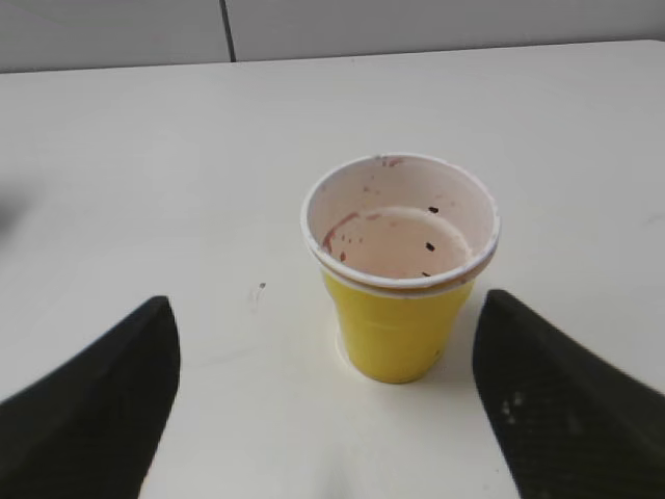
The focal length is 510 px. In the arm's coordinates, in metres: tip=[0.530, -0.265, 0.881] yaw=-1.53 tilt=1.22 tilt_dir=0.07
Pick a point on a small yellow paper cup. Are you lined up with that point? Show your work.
Small yellow paper cup: pixel (397, 270)
Going straight down, the gripper lands at: (350, 493)
Offset right in the image ≈ 0.028 m
Offset up in the image ≈ 0.091 m
Image right, in the arm's axes = (cos(yaw), sin(yaw)) = (cos(-1.53), sin(-1.53)) = (0.041, -0.999)
Image up, in the arm's axes = (-sin(yaw), cos(yaw)) = (0.999, 0.041)
Move = offset right * image right + offset up * image up = 0.028 * (0.041, -0.999) + 0.091 * (0.999, 0.041) = (0.092, -0.024) m
Goal = tip + move = (0.530, -0.265) + (0.092, -0.024) = (0.622, -0.289) m
Distance to move = sqrt(0.092^2 + (-0.024)^2) = 0.095 m
Lined up (within 0.02 m)? 0.095 >= 0.02, so no
